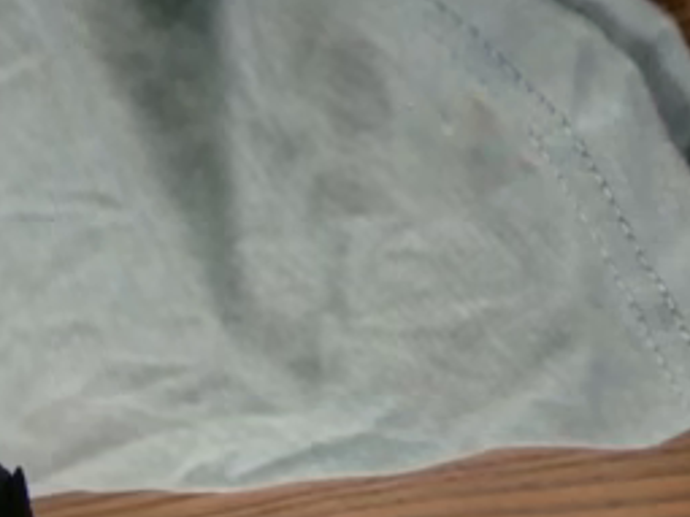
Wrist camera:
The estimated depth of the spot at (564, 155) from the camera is 133 mm.
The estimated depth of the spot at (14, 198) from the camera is 183 mm.
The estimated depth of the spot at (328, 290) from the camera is 172 mm.
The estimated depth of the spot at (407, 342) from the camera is 174 mm.
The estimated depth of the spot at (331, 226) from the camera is 159 mm.
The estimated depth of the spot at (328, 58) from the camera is 135 mm.
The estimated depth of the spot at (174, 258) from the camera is 179 mm.
